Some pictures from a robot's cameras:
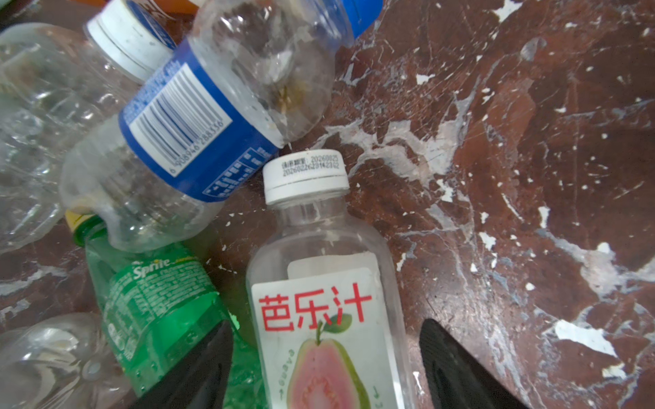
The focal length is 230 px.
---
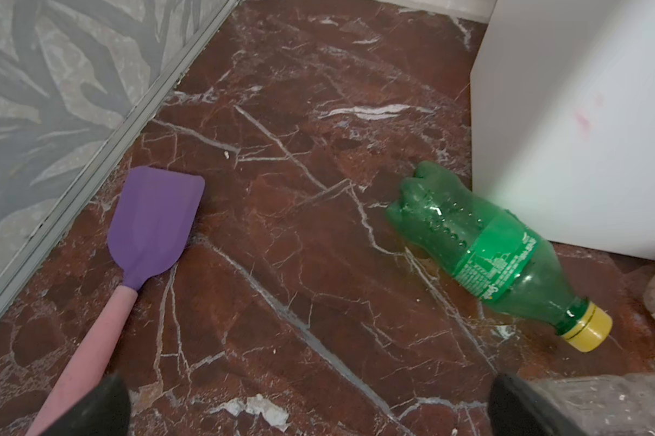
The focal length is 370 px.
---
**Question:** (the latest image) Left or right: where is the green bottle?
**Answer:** Right.

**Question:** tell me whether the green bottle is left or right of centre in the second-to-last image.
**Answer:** Left.

